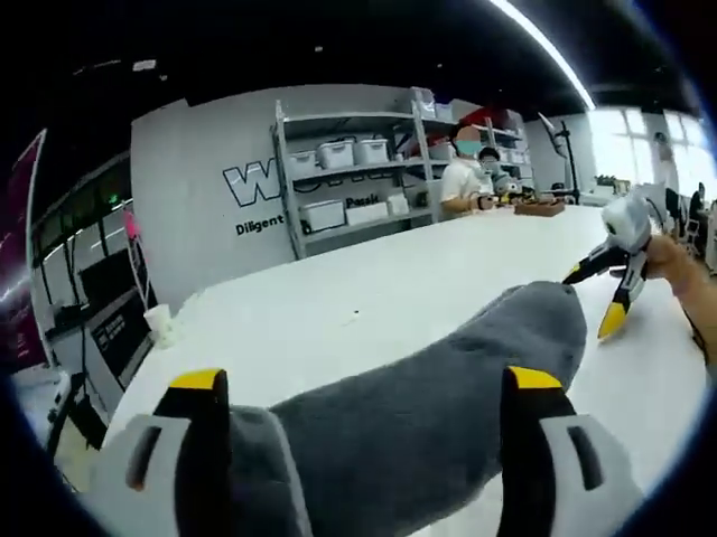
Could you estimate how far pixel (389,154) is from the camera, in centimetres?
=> 285.9 cm
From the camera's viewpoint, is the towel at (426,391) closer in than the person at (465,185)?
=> yes
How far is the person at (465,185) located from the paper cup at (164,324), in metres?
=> 1.704 m
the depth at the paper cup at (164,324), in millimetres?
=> 367 mm
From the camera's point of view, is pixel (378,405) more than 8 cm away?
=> yes
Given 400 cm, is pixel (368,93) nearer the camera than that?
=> yes
